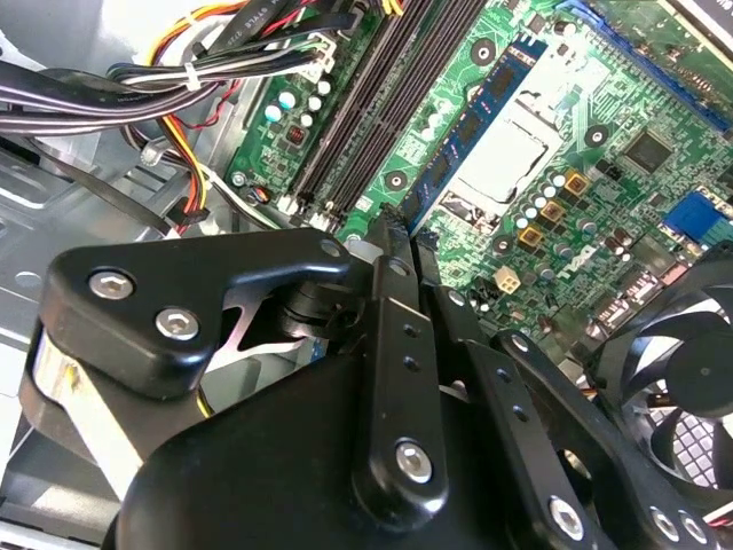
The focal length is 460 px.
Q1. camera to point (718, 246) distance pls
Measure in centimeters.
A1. Maybe 20.6 cm.

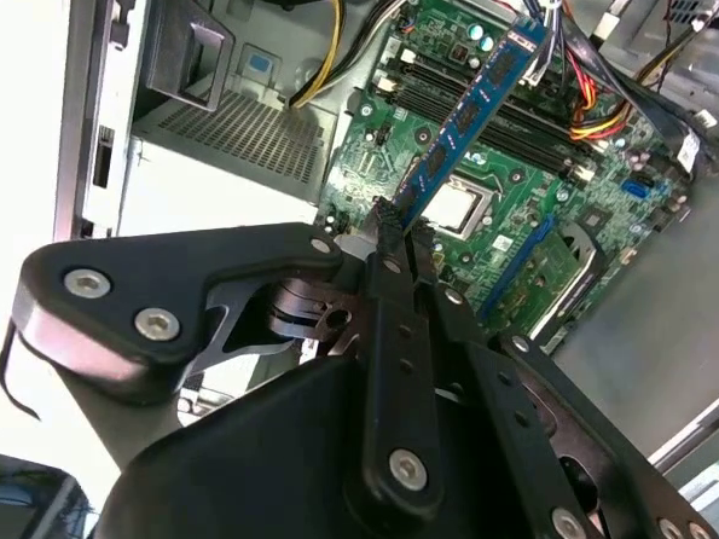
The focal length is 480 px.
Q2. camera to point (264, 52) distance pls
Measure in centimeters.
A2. Maybe 31.5 cm.

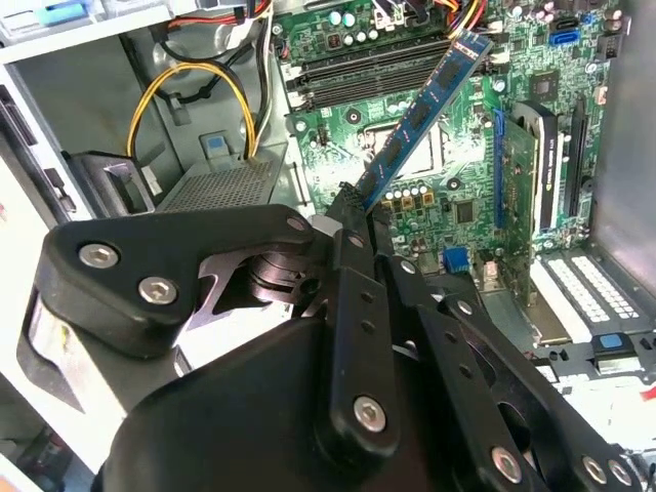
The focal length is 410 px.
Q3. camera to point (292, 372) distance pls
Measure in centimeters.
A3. Maybe 7.2 cm.

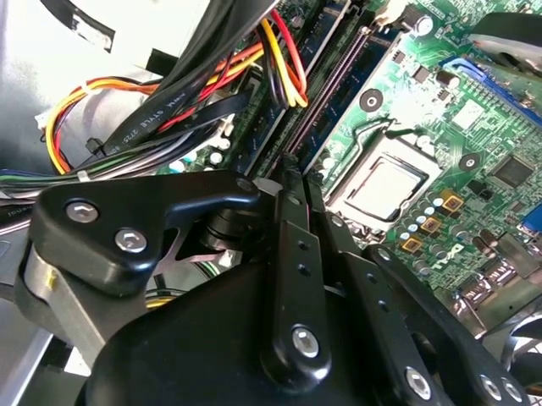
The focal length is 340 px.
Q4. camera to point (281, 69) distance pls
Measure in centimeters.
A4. Maybe 9.5 cm.

